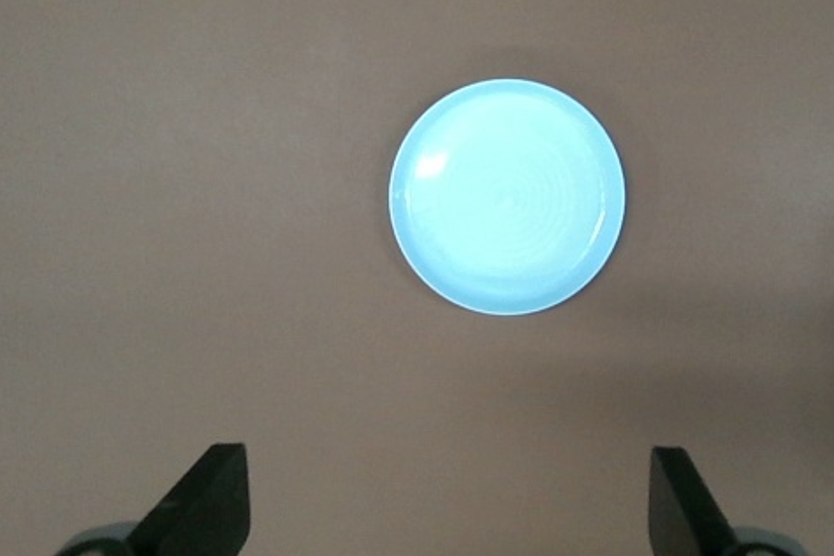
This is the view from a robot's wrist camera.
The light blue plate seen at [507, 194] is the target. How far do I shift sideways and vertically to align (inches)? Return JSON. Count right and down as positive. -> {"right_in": 0.9, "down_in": -2.2}
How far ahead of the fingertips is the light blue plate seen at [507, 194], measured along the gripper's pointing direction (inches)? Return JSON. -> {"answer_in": 15.3}
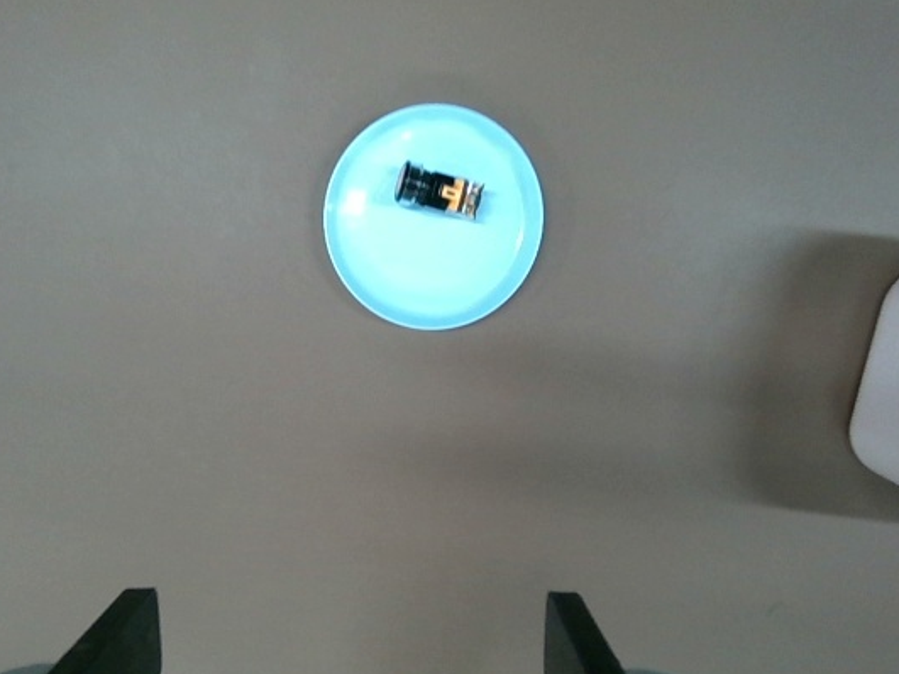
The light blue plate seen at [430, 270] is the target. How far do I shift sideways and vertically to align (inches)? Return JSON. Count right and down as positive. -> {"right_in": 1.7, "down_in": -4.8}
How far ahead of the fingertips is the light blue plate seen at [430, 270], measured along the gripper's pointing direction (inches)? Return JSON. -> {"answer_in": 16.6}
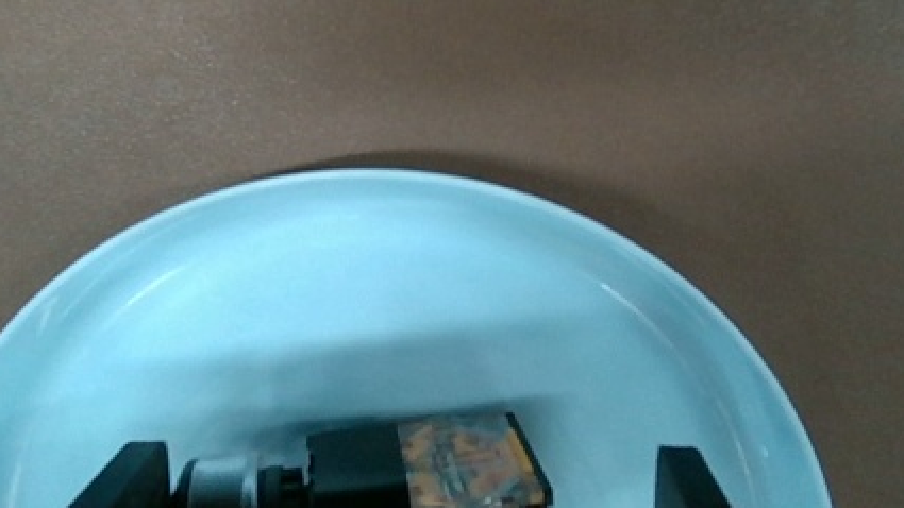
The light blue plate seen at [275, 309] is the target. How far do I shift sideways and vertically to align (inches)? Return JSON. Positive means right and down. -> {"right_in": -1.0, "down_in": -1.4}
